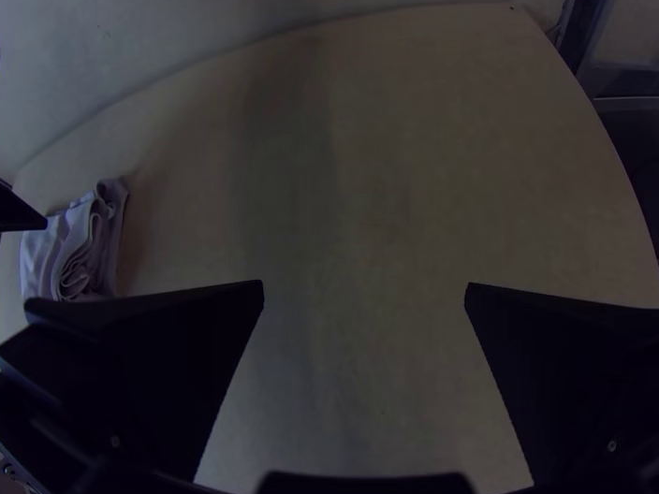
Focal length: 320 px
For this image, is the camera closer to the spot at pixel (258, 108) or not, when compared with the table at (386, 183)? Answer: no
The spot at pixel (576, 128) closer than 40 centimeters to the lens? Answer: yes
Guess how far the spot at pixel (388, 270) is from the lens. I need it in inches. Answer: 10.2 inches
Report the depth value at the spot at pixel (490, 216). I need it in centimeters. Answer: 24.9 centimeters
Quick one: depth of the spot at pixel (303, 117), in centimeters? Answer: 32.4 centimeters
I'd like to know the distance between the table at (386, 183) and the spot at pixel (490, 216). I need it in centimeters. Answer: 9.7 centimeters
